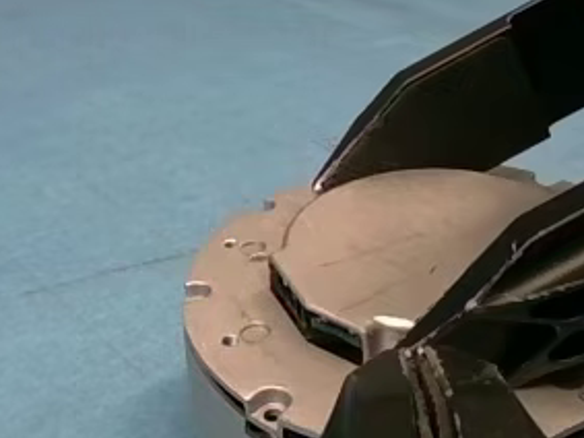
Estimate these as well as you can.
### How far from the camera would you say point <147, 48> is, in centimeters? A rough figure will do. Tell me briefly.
The camera sees point <147, 48> at a depth of 35 cm.

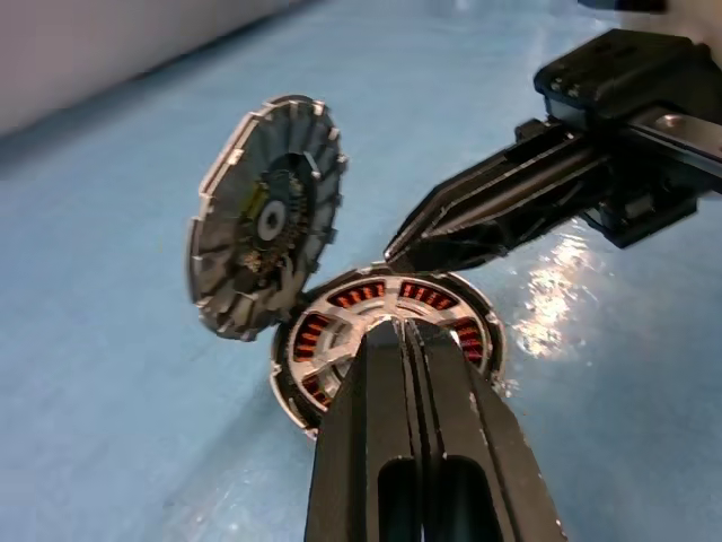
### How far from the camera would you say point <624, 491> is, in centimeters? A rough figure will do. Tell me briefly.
The camera sees point <624, 491> at a depth of 16 cm.

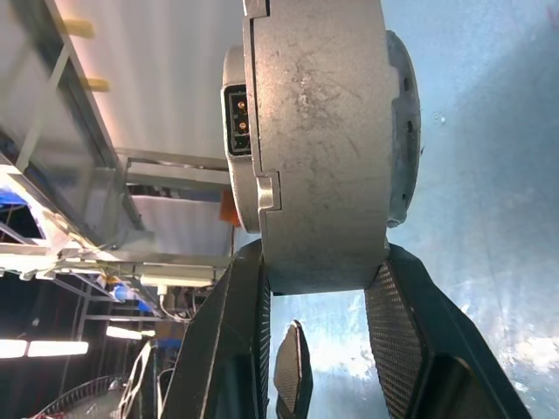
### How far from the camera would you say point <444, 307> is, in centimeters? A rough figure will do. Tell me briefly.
The camera sees point <444, 307> at a depth of 7 cm.

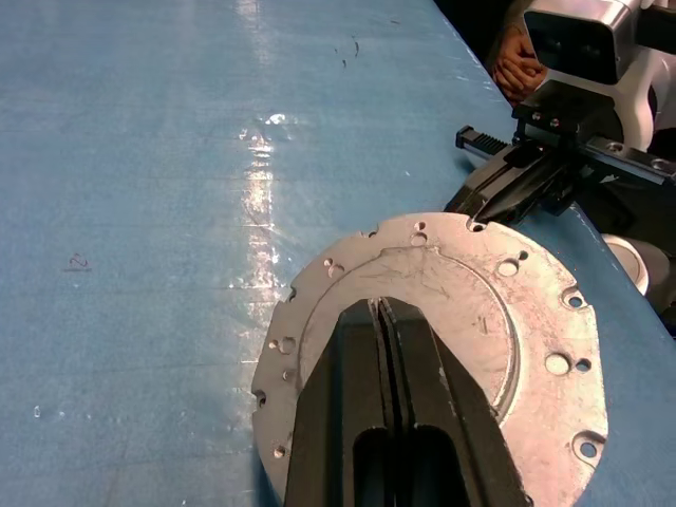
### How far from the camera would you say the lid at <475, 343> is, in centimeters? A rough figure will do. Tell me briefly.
The camera sees the lid at <475, 343> at a depth of 10 cm.

